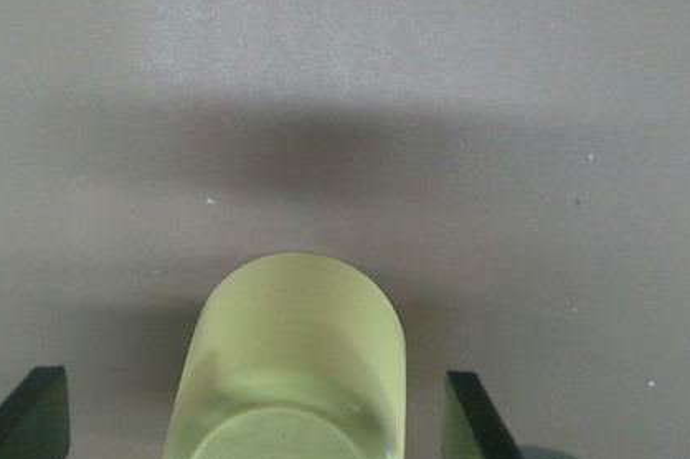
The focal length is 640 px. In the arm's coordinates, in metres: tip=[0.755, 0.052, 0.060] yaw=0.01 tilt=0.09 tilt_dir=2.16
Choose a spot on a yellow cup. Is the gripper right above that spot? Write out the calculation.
Yellow cup: at (284, 448)
Where the gripper would land: (262, 387)
Offset right in the picture ≈ 0.007 m
Offset up in the picture ≈ -0.005 m
Picture right, in the arm's axes = (cos(yaw), sin(yaw)) = (cos(0.01), sin(0.01)) = (1.000, 0.010)
Picture up, in the arm's axes = (-sin(yaw), cos(yaw)) = (-0.010, 1.000)
Move = offset right × picture right + offset up × picture up = 0.007 × (1.000, 0.010) + (-0.005) × (-0.010, 1.000) = (0.007, -0.005) m
New position = tip + move = (0.755, 0.052) + (0.007, -0.005) = (0.762, 0.047) m
Distance to move = √(0.007² + (-0.005)²) = 0.009 m
Lined up (within 0.02 m)? 0.009 < 0.02, so yes
